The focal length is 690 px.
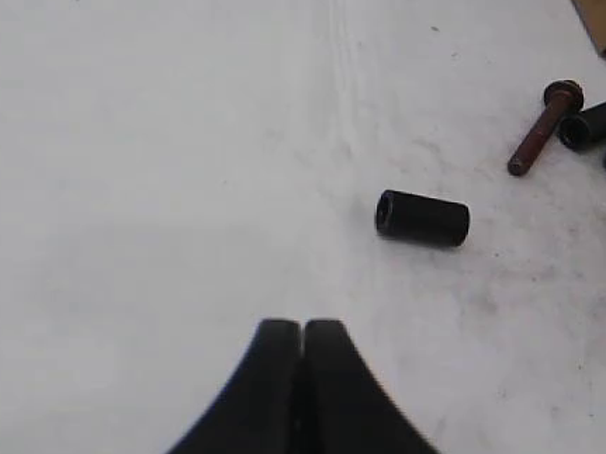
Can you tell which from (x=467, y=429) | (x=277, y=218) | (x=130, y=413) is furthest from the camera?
(x=277, y=218)

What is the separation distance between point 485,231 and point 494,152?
0.05m

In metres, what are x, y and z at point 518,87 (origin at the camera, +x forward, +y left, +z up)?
(0.373, -0.116, 0.075)

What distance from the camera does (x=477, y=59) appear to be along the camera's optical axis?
37.9cm

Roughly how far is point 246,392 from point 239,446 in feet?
0.04

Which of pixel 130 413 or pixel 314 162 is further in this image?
pixel 314 162

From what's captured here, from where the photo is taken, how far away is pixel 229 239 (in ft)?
0.84

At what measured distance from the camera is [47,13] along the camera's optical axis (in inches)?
11.99

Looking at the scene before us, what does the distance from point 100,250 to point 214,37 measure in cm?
13.7

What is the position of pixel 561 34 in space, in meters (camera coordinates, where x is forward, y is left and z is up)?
(0.423, -0.158, 0.118)

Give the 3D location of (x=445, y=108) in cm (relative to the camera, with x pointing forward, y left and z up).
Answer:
(34.3, -7.1, 5.9)

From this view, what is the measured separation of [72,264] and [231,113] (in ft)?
0.33

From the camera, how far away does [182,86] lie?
30.0cm

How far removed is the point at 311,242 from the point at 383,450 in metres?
0.19

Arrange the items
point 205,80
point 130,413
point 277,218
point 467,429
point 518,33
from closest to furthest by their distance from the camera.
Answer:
point 130,413, point 467,429, point 277,218, point 205,80, point 518,33

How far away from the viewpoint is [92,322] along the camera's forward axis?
8.68 inches

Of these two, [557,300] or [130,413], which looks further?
[557,300]

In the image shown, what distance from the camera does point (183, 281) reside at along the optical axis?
23.9 cm

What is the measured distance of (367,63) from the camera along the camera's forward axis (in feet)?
1.14

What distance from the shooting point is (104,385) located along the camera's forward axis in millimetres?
209

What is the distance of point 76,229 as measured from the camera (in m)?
0.24

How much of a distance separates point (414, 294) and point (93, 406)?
0.12 metres

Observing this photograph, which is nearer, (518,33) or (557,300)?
(557,300)
